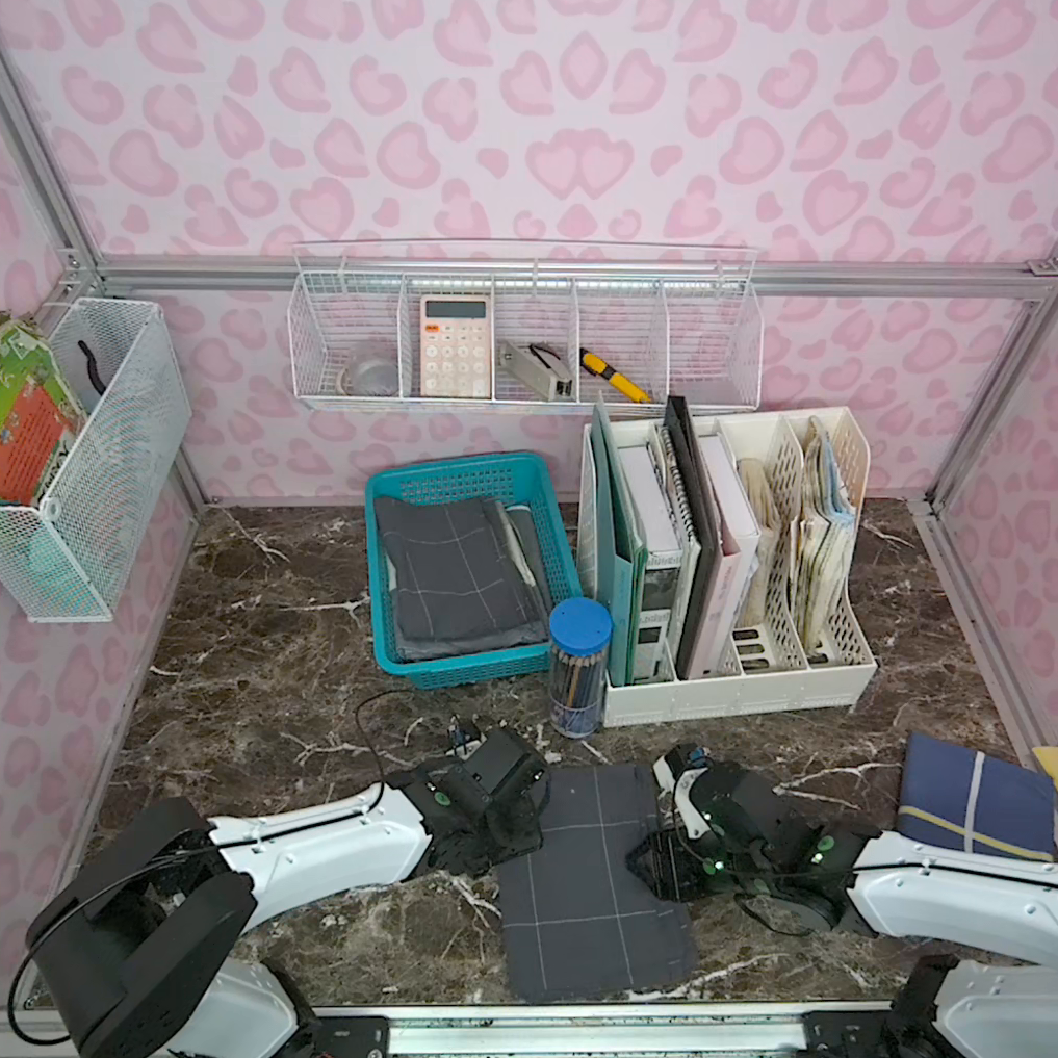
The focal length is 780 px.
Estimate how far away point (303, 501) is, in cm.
124.8
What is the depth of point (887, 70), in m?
0.823
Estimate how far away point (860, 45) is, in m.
0.805
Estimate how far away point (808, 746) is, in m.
0.963
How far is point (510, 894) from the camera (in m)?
0.839
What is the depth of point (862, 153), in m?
0.883
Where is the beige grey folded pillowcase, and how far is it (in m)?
(520, 523), 1.156 m
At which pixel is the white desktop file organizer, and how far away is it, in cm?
(729, 556), 76.2 cm
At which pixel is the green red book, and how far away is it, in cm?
(13, 416), 74.8 cm
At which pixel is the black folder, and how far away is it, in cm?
(700, 499), 80.3 cm
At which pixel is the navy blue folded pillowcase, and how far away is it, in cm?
(952, 791), 91.4 cm
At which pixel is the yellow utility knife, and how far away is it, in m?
(597, 365), 1.004 m
